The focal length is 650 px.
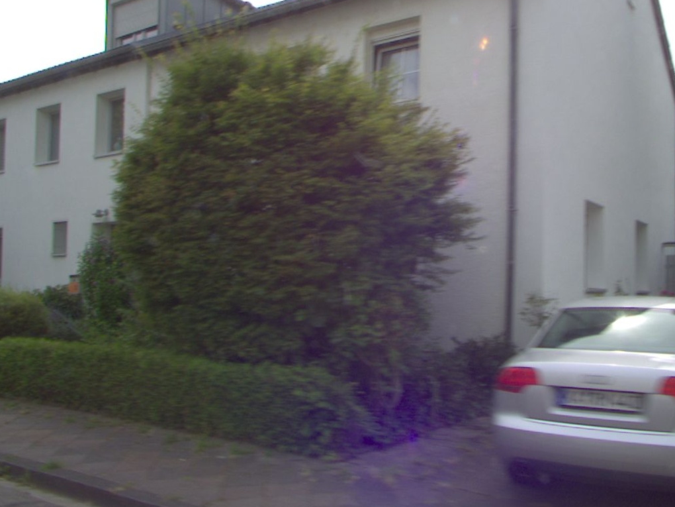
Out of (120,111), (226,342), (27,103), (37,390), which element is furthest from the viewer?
(27,103)

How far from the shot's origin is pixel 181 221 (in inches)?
266

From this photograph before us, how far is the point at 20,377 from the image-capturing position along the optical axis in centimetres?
879

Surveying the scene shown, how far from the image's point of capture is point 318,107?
21.7 feet

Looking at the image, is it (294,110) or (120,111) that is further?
(120,111)

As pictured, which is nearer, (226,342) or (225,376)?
(225,376)

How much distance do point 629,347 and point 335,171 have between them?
133 inches

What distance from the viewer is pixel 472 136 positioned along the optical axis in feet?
30.7

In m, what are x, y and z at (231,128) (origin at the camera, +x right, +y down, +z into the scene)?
(-1.08, -1.24, 7.04)

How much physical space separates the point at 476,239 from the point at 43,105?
39.8 ft

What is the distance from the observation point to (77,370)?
7.93m

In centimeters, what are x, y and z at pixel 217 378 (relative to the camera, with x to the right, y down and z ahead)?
(-112, 115, 640)

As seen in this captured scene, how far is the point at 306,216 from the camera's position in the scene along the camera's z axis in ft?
20.6

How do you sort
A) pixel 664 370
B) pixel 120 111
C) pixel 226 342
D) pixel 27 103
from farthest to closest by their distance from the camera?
pixel 27 103 > pixel 120 111 > pixel 226 342 > pixel 664 370

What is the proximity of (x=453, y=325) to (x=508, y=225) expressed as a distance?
64.6 inches

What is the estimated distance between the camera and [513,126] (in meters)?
8.83

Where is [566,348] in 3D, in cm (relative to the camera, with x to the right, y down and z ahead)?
(162, 65, 444)

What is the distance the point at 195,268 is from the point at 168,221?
0.60 m

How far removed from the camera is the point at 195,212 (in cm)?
675

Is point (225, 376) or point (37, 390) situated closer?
point (225, 376)

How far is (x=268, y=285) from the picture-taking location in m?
6.31

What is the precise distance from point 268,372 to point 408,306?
148 centimetres

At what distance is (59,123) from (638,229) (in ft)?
45.7
